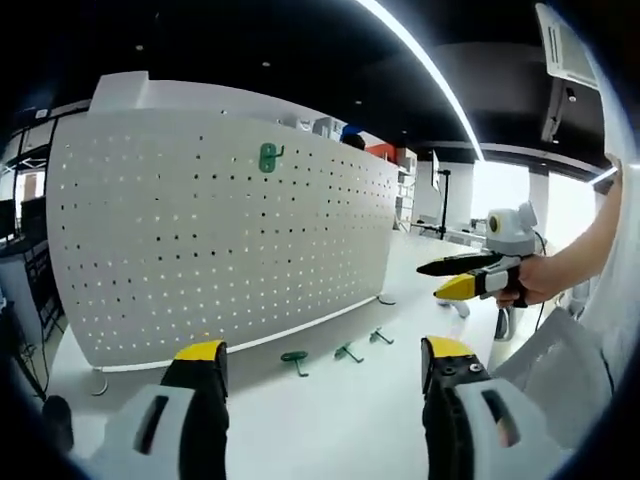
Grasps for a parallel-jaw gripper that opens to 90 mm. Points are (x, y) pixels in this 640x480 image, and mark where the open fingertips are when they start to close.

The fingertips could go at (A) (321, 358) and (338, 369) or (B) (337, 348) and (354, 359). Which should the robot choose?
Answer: B

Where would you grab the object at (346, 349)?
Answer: [[335, 345], [353, 361]]

